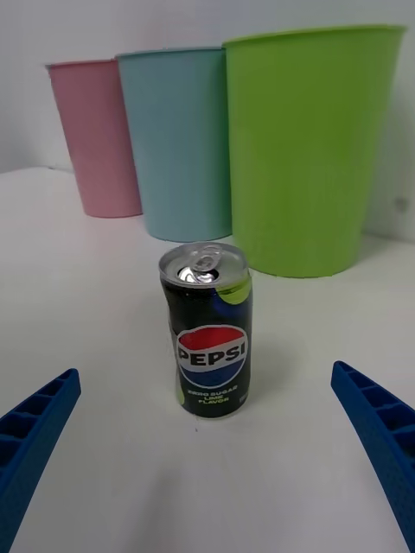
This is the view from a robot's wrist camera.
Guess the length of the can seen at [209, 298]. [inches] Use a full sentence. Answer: The longest visible dimension of the can seen at [209, 298] is 4.4 in.
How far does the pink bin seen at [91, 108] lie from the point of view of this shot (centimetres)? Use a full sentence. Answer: The pink bin seen at [91, 108] sits 47.2 cm from the camera.
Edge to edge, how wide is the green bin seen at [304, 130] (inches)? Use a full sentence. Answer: To fit around the green bin seen at [304, 130], the fingers should spread 5.5 in.
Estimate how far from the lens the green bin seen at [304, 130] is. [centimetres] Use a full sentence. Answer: The depth of the green bin seen at [304, 130] is 29.3 cm.
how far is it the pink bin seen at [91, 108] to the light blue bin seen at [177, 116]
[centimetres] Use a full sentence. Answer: The direct distance between the pink bin seen at [91, 108] and the light blue bin seen at [177, 116] works out to 16.8 cm.
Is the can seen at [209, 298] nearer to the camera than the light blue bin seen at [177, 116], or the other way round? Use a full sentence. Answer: Of the can seen at [209, 298] and the light blue bin seen at [177, 116], the one nearer the lens is the can.
